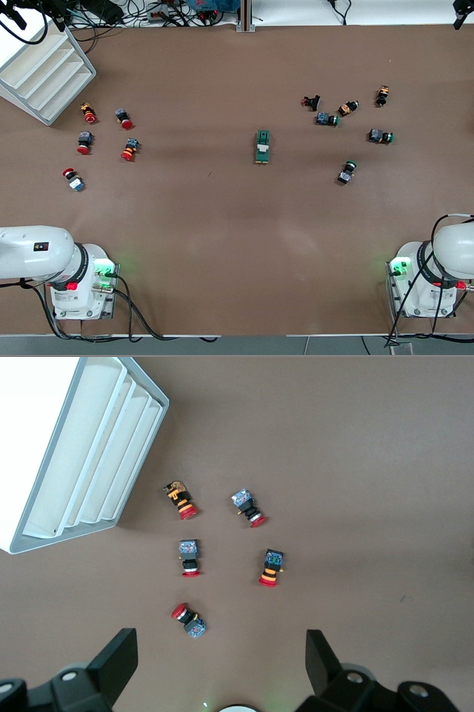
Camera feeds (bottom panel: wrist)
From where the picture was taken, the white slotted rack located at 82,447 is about 384 mm away.
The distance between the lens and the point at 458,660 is 654 mm.
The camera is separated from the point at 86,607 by 654 mm.
